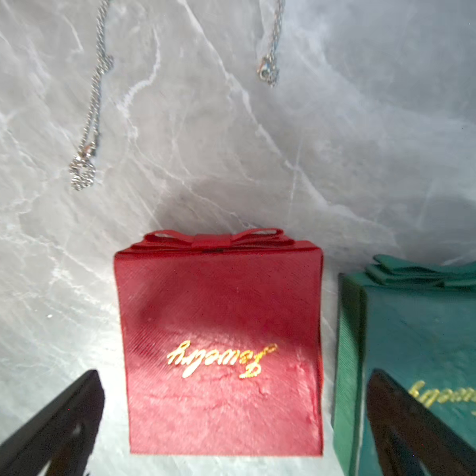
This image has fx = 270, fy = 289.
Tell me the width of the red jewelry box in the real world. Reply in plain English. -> 81 millimetres or so.
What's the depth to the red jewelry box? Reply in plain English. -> The camera is 108 millimetres from the red jewelry box.
